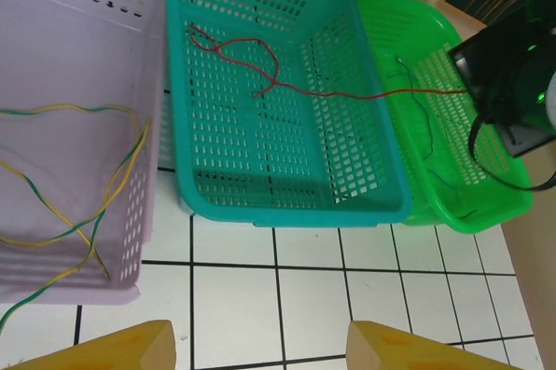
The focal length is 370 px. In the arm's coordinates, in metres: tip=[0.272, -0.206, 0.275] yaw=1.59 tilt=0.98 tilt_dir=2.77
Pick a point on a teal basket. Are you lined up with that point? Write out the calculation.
Teal basket: at (279, 158)
Where the gripper would land if it went straight down: (99, 354)
Offset right in the picture ≈ 0.176 m
Offset up in the picture ≈ 0.233 m
Picture right, in the arm's axes = (cos(yaw), sin(yaw)) = (cos(1.59), sin(1.59)) = (-0.019, 1.000)
Picture up, in the arm's axes = (-sin(yaw), cos(yaw)) = (-1.000, -0.019)
Move = offset right × picture right + offset up × picture up = 0.176 × (-0.019, 1.000) + 0.233 × (-1.000, -0.019) = (-0.236, 0.172) m
Goal = tip + move = (0.272, -0.206) + (-0.236, 0.172) = (0.036, -0.034) m
Distance to move = √((-0.236)² + 0.172²) = 0.292 m
Lined up (within 0.02 m)? 0.292 ≥ 0.02, so no
